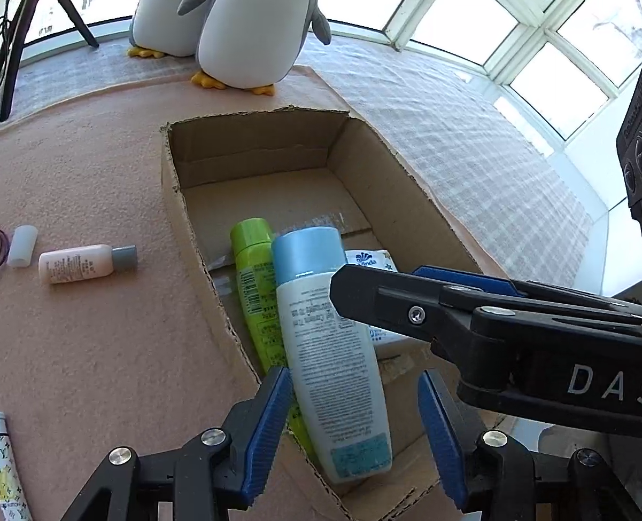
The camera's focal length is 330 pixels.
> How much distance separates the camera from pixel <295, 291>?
169 mm
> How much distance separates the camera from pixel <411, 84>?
598 mm
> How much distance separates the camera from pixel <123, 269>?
193 mm
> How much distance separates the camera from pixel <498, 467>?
58 mm
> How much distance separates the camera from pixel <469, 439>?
71 mm
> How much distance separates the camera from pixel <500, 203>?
445 mm
